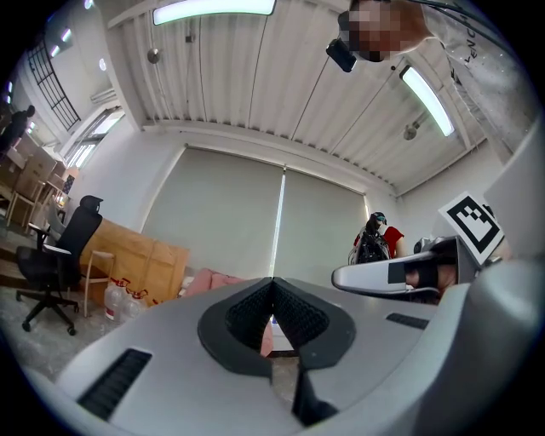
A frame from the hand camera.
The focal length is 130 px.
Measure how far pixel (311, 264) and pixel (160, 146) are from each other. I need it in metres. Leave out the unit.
2.75
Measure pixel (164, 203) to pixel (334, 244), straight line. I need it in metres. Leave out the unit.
2.36
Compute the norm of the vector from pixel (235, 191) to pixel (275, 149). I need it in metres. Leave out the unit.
0.91
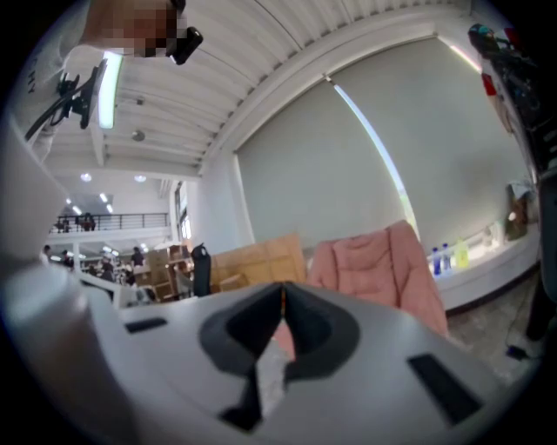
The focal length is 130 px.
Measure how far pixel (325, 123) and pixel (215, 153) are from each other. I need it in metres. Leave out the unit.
1.82
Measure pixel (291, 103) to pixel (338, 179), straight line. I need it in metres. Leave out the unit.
1.16
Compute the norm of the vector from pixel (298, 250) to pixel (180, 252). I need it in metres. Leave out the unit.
2.63
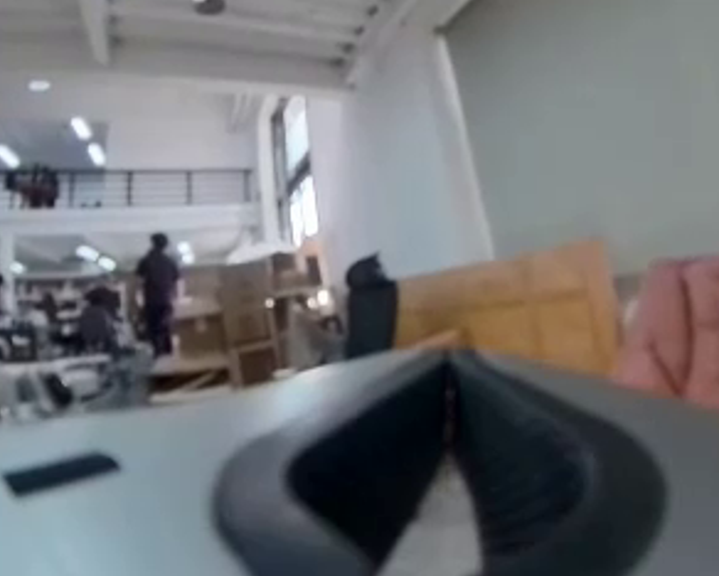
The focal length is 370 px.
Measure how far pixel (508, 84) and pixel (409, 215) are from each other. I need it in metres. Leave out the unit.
1.03
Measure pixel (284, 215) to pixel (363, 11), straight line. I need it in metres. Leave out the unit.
2.74
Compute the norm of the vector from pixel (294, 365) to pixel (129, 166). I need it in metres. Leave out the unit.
3.66
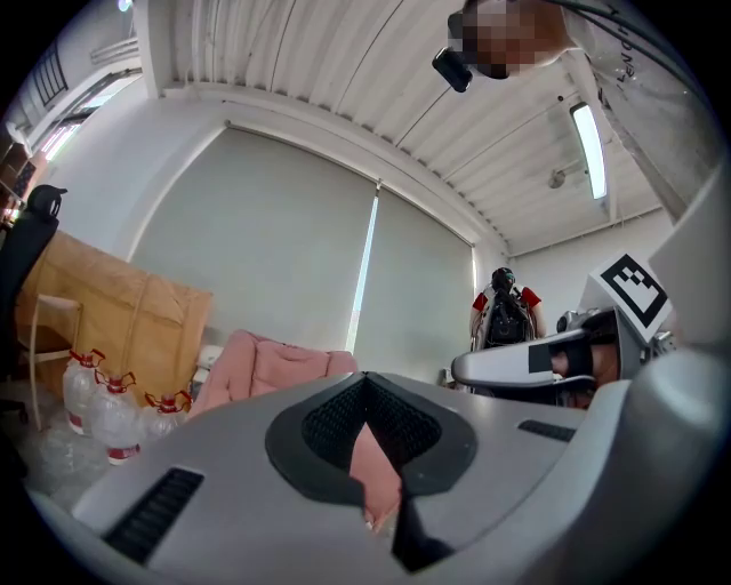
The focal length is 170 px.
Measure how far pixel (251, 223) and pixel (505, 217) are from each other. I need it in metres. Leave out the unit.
3.09
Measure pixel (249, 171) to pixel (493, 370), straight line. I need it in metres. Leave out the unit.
1.72
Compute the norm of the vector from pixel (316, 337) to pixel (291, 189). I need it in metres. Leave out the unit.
1.17
